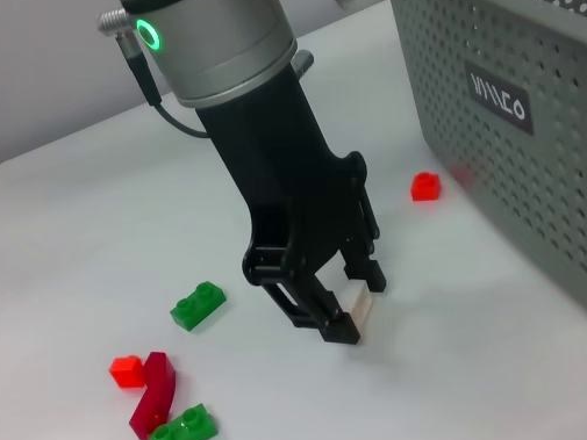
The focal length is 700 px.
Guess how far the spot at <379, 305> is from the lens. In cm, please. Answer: In this image, the depth of the spot at <379, 305> is roughly 38.5 centimetres.
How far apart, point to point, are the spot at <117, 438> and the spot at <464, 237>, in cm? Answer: The spot at <464, 237> lies at a distance from the spot at <117, 438> of about 22.0 centimetres.
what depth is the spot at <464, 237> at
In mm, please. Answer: Relative to the camera, the spot at <464, 237> sits at a depth of 407 millimetres.
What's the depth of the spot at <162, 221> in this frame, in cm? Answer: Measured from the camera, the spot at <162, 221> is 51.9 centimetres away.
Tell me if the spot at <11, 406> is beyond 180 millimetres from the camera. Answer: Yes
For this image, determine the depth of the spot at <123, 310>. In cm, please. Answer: Along the camera's viewing axis, the spot at <123, 310> is 45.1 centimetres out.
